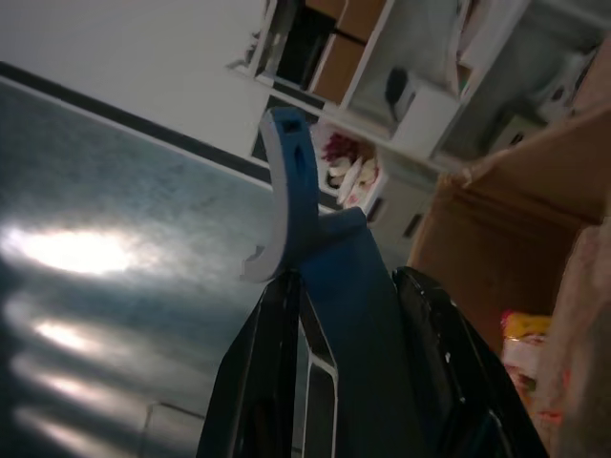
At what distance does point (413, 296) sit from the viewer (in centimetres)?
9.6

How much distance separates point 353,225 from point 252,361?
0.178 ft

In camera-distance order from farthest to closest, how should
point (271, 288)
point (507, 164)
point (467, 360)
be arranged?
point (507, 164) > point (271, 288) > point (467, 360)

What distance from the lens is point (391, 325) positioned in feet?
0.331

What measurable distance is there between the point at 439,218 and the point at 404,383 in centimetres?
31.3

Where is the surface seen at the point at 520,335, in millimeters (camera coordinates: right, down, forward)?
(184, 93, 335)

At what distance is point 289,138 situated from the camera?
0.310 feet

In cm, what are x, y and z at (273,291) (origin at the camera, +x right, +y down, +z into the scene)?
(-0.9, 1.5, 9.4)

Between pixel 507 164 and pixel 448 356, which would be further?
pixel 507 164

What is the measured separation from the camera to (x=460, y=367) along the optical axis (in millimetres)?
71

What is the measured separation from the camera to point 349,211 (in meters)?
0.119

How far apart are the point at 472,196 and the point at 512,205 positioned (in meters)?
0.036

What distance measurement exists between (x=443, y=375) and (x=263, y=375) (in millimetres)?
33

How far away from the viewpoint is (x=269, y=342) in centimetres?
7.7

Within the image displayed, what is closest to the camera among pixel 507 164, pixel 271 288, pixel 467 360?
pixel 467 360

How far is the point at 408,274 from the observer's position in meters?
0.103

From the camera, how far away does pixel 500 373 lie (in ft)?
0.235

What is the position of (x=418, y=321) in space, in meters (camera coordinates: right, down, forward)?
(0.026, 0.022, 0.091)

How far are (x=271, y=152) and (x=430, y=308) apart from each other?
0.177 feet

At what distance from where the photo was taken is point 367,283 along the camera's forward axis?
0.107 metres

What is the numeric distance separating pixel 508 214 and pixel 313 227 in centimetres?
32.2

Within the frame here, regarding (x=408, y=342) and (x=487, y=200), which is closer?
(x=408, y=342)

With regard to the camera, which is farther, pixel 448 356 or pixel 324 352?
pixel 324 352
